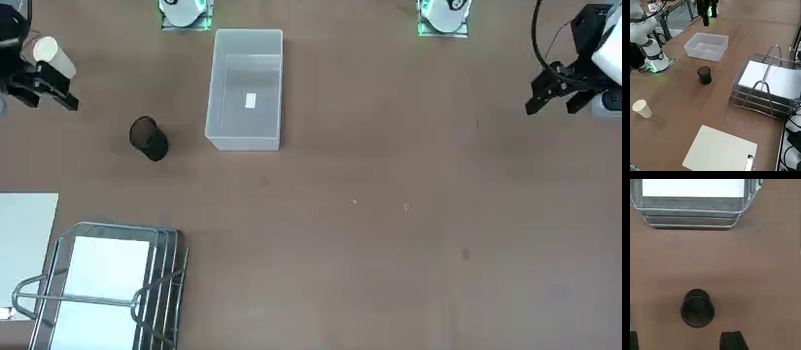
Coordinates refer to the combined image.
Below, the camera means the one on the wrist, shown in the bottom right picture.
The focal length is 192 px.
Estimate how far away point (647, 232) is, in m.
0.567
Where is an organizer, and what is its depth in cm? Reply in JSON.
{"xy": [691, 208], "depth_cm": 40.5}
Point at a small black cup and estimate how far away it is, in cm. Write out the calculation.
Position in the image: (698, 309)
Edge pixels: (680, 308), (713, 308)
Apparent size = 713 - 680 = 33 px
Actual size ~ 8.7 cm
Depth = focal length * actual size / apparent size = 192 * 8.7 / 33 = 50.6 cm
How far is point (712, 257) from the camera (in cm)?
57.7
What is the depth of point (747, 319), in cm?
60.8
